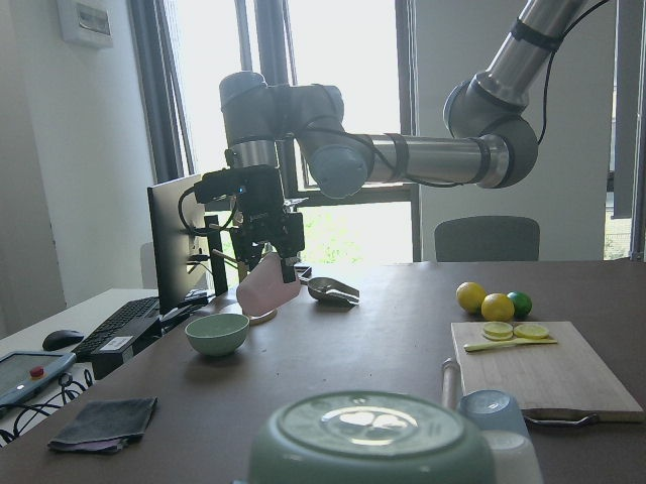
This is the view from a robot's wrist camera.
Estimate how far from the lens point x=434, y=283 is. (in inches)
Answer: about 52.5 in
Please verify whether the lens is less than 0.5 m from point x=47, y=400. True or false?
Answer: false
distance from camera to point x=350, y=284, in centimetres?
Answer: about 138.9 cm
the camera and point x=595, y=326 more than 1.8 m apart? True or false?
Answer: false
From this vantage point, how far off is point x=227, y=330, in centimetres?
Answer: about 103.6 cm
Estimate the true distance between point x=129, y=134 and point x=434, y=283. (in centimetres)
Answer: about 234.5 cm
